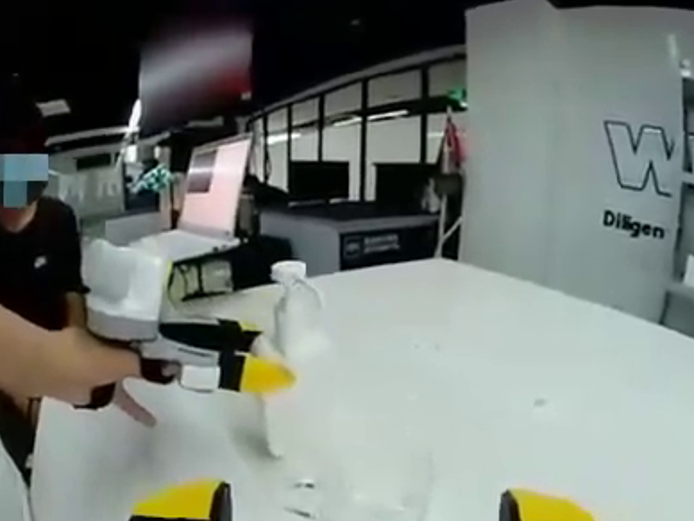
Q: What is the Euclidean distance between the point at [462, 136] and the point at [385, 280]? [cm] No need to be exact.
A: 222 centimeters
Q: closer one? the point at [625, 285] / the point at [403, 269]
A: the point at [403, 269]
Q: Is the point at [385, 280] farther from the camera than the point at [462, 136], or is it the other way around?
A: the point at [462, 136]
